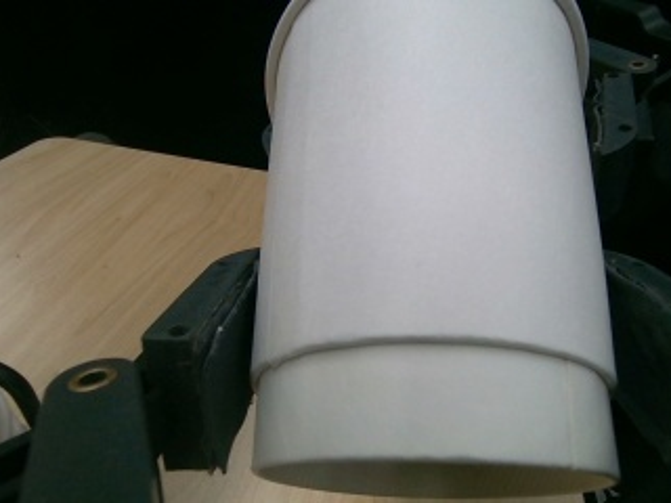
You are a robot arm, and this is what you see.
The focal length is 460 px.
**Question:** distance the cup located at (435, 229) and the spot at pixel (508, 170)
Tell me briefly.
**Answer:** I get 14 millimeters.

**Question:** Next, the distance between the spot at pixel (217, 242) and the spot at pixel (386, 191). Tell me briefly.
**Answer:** Best guess: 396 millimeters.

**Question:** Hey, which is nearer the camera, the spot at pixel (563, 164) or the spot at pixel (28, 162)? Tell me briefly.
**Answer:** The spot at pixel (563, 164) is closest.

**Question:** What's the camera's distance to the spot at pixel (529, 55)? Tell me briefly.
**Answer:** The depth is 71 millimeters.

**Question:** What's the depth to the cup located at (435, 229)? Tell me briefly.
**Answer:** Depth: 61 millimeters.

